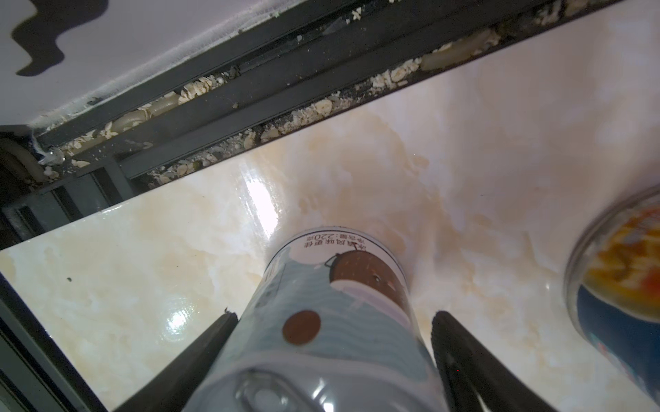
For the TCP to aim directly at the blue can at pixel (599, 305), the required in-plane correction is 0.11 m to the right and 0.01 m up.
